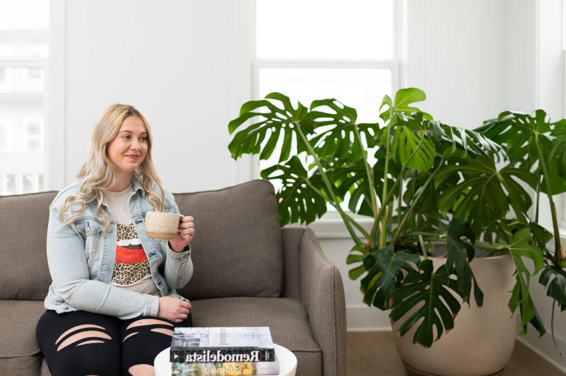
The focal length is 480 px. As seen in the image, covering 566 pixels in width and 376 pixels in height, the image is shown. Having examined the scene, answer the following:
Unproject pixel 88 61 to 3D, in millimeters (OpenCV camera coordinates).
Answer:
(-1050, -685, 2576)

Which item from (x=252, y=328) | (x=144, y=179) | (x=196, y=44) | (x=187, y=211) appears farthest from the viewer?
(x=196, y=44)

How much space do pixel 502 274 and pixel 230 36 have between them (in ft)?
5.92

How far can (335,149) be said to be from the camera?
218cm

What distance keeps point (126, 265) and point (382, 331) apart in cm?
169

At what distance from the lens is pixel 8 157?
269 centimetres

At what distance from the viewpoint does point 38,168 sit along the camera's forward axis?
270 cm

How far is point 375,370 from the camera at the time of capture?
2.21 meters

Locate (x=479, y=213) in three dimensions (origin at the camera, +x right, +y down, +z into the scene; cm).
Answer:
(78, 10, 190)

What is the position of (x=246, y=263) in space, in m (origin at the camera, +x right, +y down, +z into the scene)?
(-0.16, 0.32, 2.06)

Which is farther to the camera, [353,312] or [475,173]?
[353,312]

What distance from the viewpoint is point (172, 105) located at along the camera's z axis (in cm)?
262

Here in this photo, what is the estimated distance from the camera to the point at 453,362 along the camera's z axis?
6.42 feet

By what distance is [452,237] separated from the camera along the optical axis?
1660 mm

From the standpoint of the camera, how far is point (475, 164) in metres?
1.78

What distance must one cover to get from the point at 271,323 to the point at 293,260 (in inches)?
20.6

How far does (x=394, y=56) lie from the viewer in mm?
2822

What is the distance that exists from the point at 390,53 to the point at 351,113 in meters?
1.04

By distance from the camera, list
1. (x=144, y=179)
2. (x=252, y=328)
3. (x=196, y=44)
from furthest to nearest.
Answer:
(x=196, y=44), (x=144, y=179), (x=252, y=328)

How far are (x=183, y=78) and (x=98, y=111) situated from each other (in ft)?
1.61

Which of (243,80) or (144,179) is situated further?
(243,80)

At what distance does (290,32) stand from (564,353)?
2189mm
